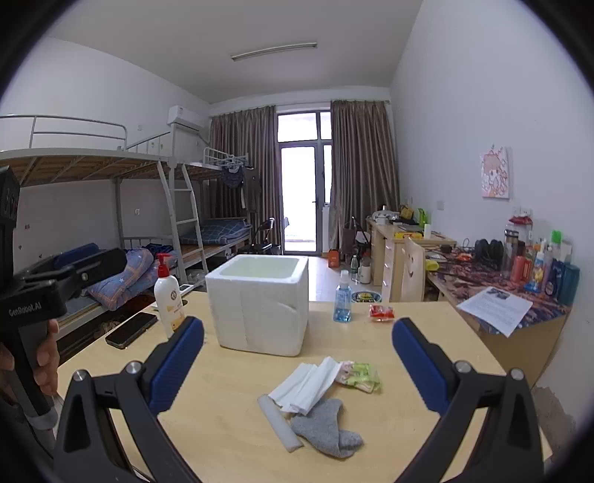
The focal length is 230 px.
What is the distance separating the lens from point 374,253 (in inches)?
103.12

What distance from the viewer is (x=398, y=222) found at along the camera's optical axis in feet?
8.546

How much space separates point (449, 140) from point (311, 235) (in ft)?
9.397

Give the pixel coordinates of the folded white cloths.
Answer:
[306,383]

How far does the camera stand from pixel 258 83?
10.017 feet

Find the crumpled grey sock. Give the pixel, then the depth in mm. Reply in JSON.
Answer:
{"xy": [326, 433], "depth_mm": 213}

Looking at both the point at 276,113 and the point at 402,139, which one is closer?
the point at 402,139

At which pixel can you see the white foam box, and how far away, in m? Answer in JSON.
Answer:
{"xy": [260, 301], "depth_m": 0.388}

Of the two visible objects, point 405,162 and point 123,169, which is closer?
point 123,169

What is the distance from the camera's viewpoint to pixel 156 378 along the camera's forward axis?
0.061 metres

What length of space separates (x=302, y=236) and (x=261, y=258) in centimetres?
353.4

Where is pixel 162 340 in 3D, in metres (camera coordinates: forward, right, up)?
(0.439, -0.318, -0.205)

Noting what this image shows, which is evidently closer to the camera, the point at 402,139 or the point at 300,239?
the point at 402,139

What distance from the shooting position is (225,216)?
3.994 m

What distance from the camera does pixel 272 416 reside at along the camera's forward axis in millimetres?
260

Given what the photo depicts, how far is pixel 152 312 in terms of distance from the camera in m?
0.562

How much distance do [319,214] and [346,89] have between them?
7.699 ft

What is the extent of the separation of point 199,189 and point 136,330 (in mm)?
3796

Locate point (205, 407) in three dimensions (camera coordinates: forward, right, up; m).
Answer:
(0.274, -0.143, -0.240)

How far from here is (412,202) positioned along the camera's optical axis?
8.865 ft
